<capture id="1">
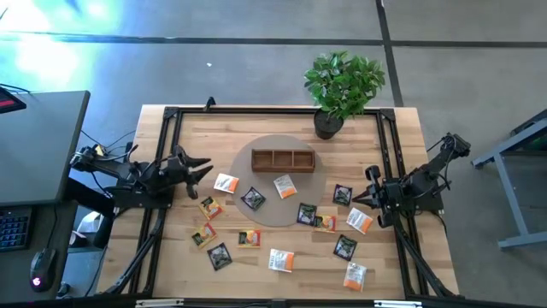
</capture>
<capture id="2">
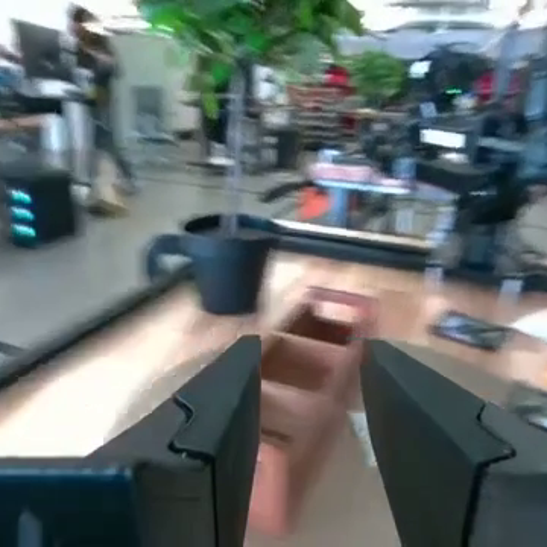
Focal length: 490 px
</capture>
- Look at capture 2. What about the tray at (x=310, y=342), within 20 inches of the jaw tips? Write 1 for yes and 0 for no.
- 1
